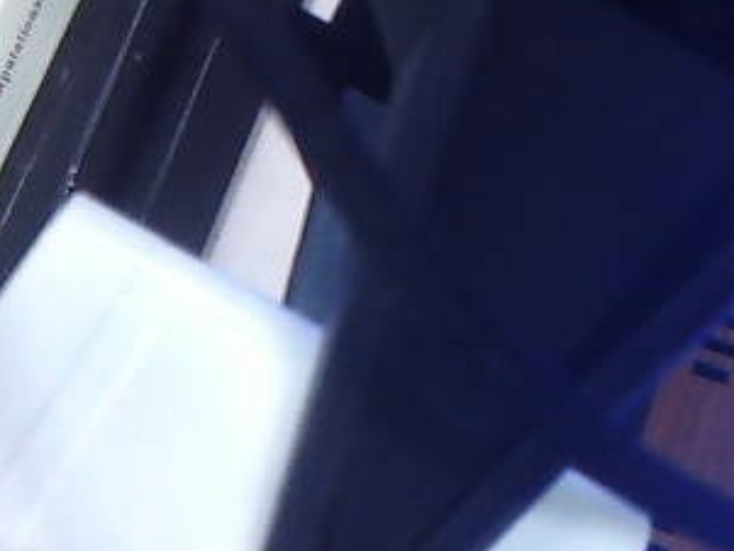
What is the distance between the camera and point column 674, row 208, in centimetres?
10.0

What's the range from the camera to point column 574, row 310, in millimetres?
99

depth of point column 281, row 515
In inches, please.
3.8

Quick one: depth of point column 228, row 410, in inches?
4.1

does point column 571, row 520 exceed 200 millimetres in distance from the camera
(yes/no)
no

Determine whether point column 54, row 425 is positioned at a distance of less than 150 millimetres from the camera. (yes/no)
yes

